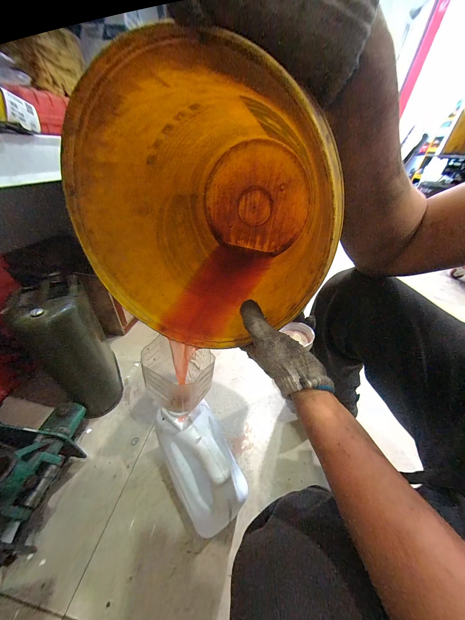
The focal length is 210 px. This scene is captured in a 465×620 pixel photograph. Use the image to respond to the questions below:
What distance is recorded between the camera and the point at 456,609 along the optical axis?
4.70 inches

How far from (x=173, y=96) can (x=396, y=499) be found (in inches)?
17.02

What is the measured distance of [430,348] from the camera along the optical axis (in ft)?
1.12

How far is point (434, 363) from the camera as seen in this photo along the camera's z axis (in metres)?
0.34

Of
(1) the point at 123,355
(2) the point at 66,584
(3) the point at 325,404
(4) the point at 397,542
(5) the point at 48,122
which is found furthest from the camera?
(1) the point at 123,355

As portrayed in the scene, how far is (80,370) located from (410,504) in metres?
0.78

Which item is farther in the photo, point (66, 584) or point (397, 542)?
point (66, 584)

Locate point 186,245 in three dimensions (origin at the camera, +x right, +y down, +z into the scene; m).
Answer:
(-0.104, -0.147, 0.468)

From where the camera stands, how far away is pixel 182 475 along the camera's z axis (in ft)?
1.18

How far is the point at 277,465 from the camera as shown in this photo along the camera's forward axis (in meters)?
0.54

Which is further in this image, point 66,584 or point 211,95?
point 66,584

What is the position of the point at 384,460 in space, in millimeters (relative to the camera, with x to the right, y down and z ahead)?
(133, 131, 179)

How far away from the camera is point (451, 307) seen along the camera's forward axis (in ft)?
4.07

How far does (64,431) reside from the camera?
451 millimetres

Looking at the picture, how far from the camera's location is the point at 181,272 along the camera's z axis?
0.42 metres

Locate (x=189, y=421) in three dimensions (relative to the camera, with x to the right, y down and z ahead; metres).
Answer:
(-0.074, 0.189, 0.351)

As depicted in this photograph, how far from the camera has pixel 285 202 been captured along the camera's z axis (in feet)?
1.63

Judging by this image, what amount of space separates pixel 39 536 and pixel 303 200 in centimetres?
91.5

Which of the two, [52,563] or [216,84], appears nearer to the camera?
[216,84]

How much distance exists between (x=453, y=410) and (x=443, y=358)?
7.9cm

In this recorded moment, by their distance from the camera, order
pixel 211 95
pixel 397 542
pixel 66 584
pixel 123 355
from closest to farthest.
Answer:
pixel 397 542
pixel 211 95
pixel 66 584
pixel 123 355

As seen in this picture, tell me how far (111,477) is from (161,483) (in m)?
0.12

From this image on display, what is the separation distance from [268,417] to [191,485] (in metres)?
0.33
